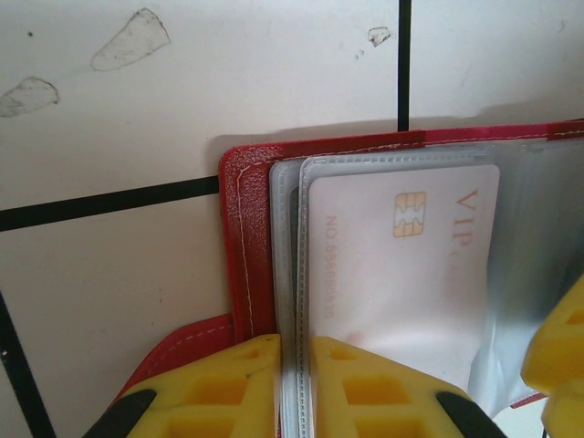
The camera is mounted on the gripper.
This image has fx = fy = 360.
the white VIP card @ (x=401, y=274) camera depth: 0.095 metres
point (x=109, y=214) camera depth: 0.074 metres
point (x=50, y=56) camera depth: 0.063 metres
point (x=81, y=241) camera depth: 0.073 metres
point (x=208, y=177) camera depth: 0.080 metres
